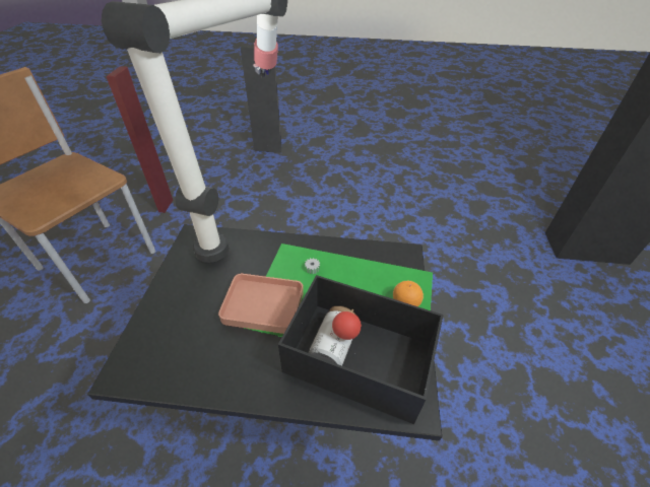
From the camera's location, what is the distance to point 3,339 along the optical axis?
1594 mm

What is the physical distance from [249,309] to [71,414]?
0.965m

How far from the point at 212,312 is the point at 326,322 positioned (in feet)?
1.007

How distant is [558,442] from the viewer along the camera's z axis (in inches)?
52.35

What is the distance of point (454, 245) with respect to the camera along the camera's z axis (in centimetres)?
203.6

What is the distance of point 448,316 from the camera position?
1707 mm

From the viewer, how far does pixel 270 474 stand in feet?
4.098

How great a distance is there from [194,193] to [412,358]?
2.154ft

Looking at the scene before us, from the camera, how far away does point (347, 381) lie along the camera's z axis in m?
0.752

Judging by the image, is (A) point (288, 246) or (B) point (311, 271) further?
(A) point (288, 246)

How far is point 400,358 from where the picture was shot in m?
0.867

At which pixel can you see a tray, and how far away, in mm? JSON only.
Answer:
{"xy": [261, 302], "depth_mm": 974}

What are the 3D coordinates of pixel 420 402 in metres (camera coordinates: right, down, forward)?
(0.178, 0.294, 0.695)

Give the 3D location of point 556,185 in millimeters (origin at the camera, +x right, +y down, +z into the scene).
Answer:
(1505, -380, 2443)

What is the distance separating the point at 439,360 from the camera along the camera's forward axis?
5.083 feet

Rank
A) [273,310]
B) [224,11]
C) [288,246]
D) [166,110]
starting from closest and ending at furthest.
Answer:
1. [166,110]
2. [224,11]
3. [273,310]
4. [288,246]

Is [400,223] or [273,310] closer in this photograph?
[273,310]

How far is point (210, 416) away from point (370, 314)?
85.0 cm
